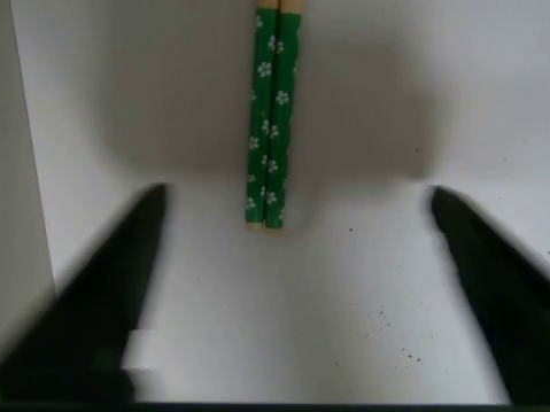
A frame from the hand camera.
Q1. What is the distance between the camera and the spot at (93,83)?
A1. It's roughly 134 millimetres from the lens.

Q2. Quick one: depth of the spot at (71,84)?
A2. I'd say 133 millimetres.

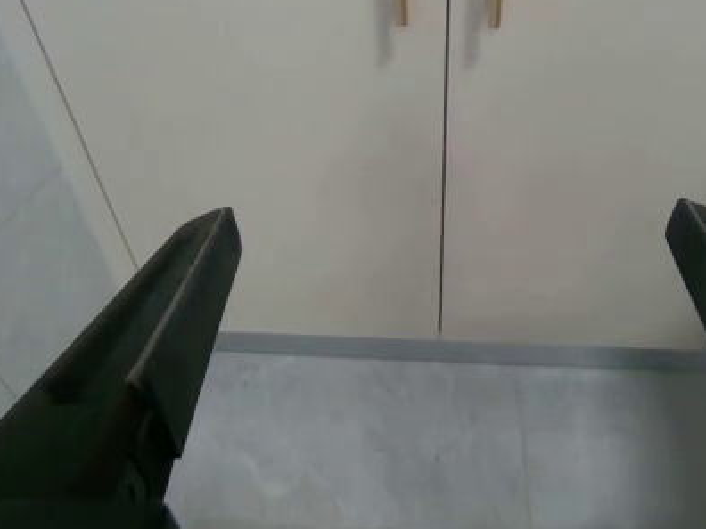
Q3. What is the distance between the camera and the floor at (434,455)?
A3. It's roughly 813 millimetres from the lens.

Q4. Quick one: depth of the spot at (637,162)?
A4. I'd say 587 millimetres.

